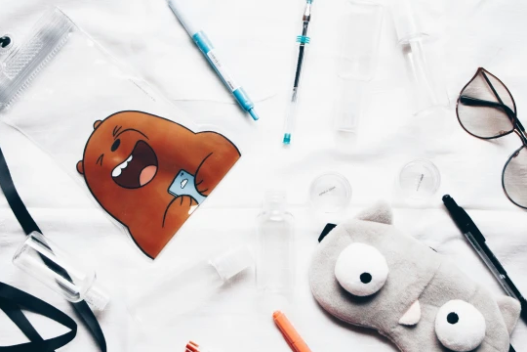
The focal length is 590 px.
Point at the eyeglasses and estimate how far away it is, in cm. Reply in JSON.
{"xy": [501, 121], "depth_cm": 52.6}
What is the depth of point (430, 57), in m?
0.532
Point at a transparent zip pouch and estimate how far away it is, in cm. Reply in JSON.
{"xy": [107, 129], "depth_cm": 51.9}
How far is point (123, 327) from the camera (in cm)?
50.5
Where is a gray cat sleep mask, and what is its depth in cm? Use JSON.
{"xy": [415, 302], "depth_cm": 49.1}
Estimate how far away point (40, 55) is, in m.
0.515
